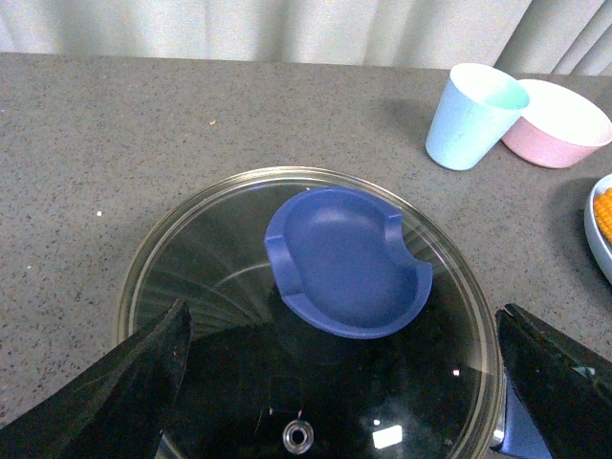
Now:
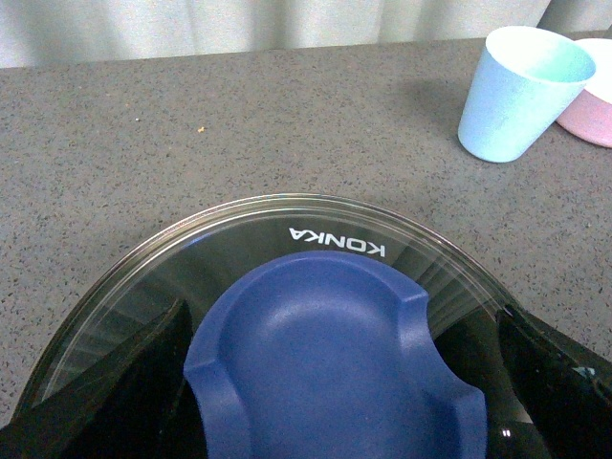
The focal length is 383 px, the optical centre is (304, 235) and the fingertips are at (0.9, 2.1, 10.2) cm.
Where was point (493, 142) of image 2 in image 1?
[452, 153]
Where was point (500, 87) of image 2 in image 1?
[459, 109]
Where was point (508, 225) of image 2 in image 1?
[460, 218]
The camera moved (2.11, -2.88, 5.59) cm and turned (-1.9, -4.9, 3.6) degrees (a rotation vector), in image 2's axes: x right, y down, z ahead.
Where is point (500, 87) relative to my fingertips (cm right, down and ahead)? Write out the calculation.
In image 1: (459, 109)
Lens distortion: small
Without the rotation = (459, 109) rotated by (1.9, 4.9, -3.6) degrees = (492, 78)
Disparity in y = 78 − 87 = -9 px, too small to triangulate
Depth by eye ≈ 26.3 cm
Right of the camera ≈ 13.6 cm
Down from the camera ≈ -10.3 cm
From the fingertips = (right, down, depth) − fingertips = (13.6, -10.3, 26.3) − (0.9, 2.1, 10.2) = (12.7, -12.4, 16.1) cm
Between the fingers? no
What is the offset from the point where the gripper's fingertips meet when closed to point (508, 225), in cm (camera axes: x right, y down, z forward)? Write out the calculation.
In image 1: (460, 218)
Lens distortion: small
Without the rotation = (460, 218) rotated by (1.9, 4.9, -3.6) degrees = (498, 193)
Disparity in y = 193 − 225 = -32 px
Pixels from centre = 193 − 235 = -42 px
Depth = (focal length × move down − pixels from centre × move ahead) / disparity = (383 × (-2.88) − (-42) × 5.59) / (-32) = (-1103.04 − (-234.78)) / (-32) = -868.26 / (-32) = 27.1 cm
Right of the camera = (x − centre x) × depth / focal length = (508 − 304) × 27.1 / 383 = 14.4 cm
Down from the camera = (y − centre y) × depth / focal length = (225 − 235) × 27.1 / 383 = -0.7 cm
From the fingertips = (right, down, depth) − fingertips = (14.4, -0.7, 27.1) − (0.9, 2.1, 10.2) = (13.5, -2.8, 16.9) cm
Between the fingers? no
